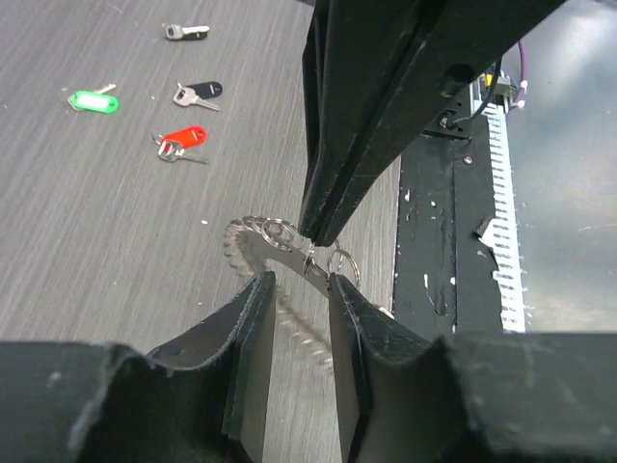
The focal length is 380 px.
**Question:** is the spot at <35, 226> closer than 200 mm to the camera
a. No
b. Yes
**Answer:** a

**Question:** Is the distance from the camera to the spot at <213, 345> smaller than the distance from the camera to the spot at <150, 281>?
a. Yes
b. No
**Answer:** a

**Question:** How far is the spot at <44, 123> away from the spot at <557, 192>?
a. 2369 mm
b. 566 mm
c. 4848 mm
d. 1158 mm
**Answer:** b

